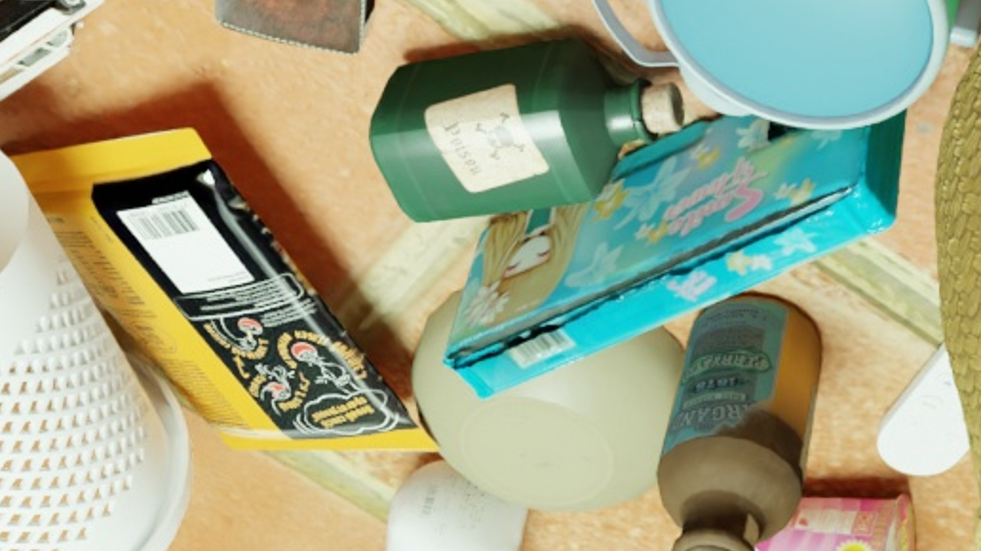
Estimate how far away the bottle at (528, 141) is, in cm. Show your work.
Opposite edges: (370, 147), (684, 103)
True size ≈ 13.9 cm
Size in pixels = √((684 − 370)² + (147 − 103)²) = 317 px
Focal length ≈ 1740 px
Depth = focal length × true size / size in pixels = 1740 × 13.9 / 317 = 76.3 cm
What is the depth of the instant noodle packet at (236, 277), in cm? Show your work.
Opposite edges: (11, 157), (431, 450)
True size ≈ 26.0 cm
Size in pixels = √((431 − 11)² + (450 − 157)²) = 512 px
Depth = focal length × true size / size in pixels = 1740 × 26.0 / 512 = 88.4 cm
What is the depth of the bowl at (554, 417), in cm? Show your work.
Opposite edges: (411, 386), (666, 429)
True size ≈ 13.3 cm
Size in pixels = √((666 − 411)² + (429 − 386)²) = 259 px
Depth = focal length × true size / size in pixels = 1740 × 13.3 / 259 = 89.4 cm
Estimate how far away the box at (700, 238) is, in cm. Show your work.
Opposite edges: (455, 320), (903, 129)
True size ≈ 21.4 cm
Size in pixels = √((903 − 455)² + (320 − 129)²) = 487 px
Depth = focal length × true size / size in pixels = 1740 × 21.4 / 487 = 76.5 cm
